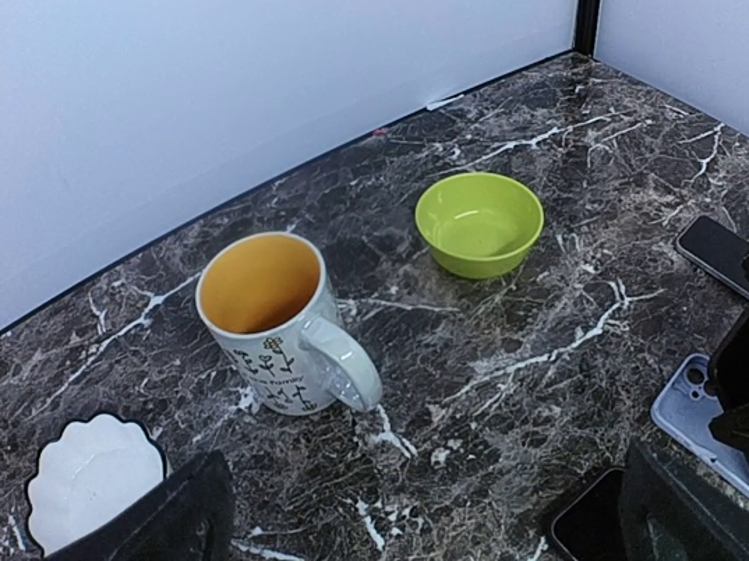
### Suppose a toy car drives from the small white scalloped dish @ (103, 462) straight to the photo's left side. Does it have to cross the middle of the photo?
No.

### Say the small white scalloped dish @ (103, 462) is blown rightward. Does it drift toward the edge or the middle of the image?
The middle.

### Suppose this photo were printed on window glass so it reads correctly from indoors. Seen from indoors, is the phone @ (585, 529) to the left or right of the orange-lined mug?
Right.

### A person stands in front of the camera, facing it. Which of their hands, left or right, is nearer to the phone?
Left.

